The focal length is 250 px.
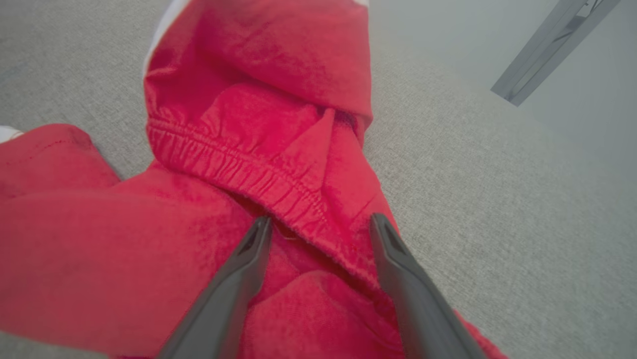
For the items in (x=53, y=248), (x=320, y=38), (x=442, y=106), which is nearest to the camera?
(x=53, y=248)

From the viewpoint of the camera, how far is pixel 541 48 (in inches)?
15.86

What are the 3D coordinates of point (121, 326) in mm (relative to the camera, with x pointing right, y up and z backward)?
(-64, -42, -77)

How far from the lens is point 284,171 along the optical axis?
0.106 metres

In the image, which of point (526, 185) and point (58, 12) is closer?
point (526, 185)

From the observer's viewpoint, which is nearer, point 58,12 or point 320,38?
point 320,38

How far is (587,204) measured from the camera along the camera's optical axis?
17.5 cm

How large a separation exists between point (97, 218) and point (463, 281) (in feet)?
0.532

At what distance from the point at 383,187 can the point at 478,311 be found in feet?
0.261

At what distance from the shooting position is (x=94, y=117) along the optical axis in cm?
14.7

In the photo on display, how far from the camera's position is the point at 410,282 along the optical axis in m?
0.073

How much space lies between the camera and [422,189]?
0.152 metres

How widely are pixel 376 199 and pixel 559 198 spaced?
0.527ft

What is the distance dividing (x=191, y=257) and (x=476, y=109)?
0.249m

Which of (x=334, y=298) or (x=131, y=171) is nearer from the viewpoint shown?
(x=334, y=298)

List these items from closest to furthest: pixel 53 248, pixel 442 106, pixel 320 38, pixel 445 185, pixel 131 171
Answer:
pixel 53 248 < pixel 320 38 < pixel 131 171 < pixel 445 185 < pixel 442 106

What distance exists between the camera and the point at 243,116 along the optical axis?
115mm

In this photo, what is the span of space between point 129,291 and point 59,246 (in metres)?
0.028

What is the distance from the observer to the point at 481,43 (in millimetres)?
451

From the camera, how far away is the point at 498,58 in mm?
448

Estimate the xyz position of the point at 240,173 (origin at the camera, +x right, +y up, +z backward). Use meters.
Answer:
(-0.033, 0.010, -0.104)

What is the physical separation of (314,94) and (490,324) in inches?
5.58

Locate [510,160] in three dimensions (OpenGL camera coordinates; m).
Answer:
(0.148, 0.028, -0.185)
